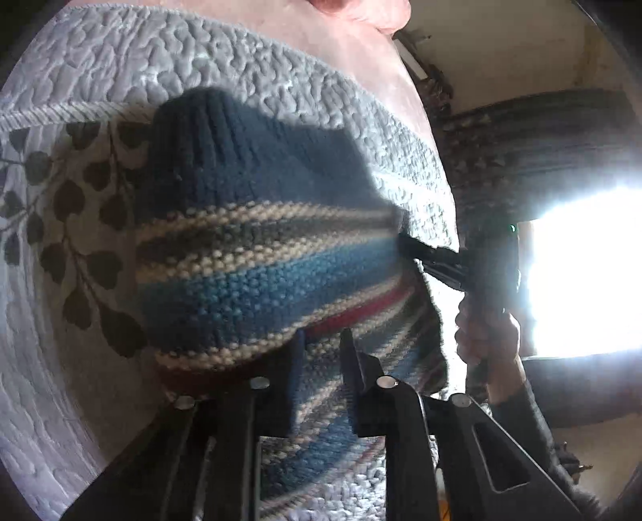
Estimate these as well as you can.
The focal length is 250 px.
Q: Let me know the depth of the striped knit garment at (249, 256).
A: approximately 4.2 in
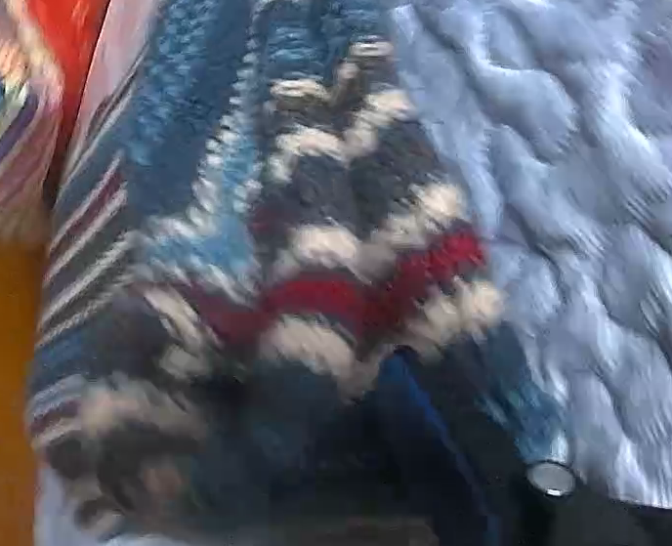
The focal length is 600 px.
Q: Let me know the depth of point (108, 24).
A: approximately 29.0 in
